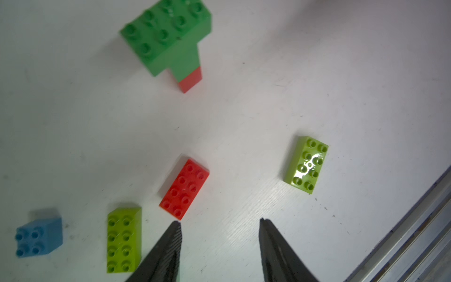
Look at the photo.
### Sorting by position in the frame with the lowest in the image listed first, which of the lime green lego brick near (124, 218) or the green toy brick near (185, 65) comes first?
the lime green lego brick

### In the camera view, which side of the blue brick near (38, 237), left or right, faces toward the gripper?
right

### If the arm is centered on the lime green lego brick near (124, 218) and needs to be centered on the blue brick near (38, 237), does it move right or left in the camera view?
left

### Is the strip of image to the left of the lime green lego brick near (124, 218) wider than the strip to its right?
no

